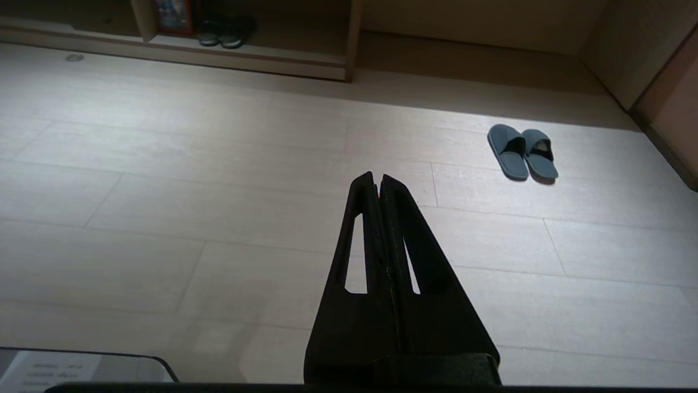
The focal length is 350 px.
Can you tell whether the grey-blue fabric slipper at (539, 152) is broader than 0.53 feet? True or false?
Answer:
False.
